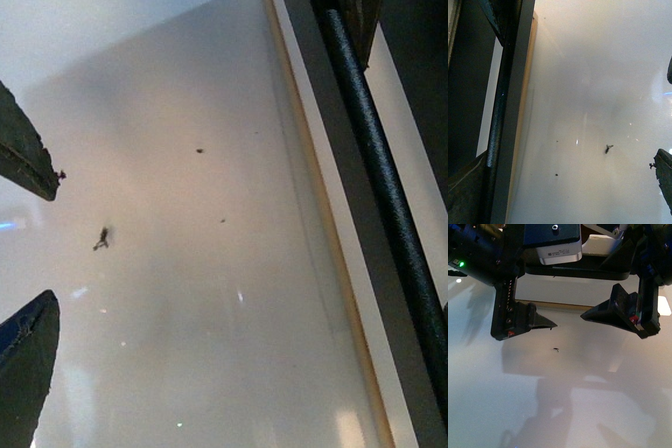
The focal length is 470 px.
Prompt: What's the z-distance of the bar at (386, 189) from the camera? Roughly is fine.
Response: 9 centimeters

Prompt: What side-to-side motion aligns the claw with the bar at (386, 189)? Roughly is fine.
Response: 3 centimeters right

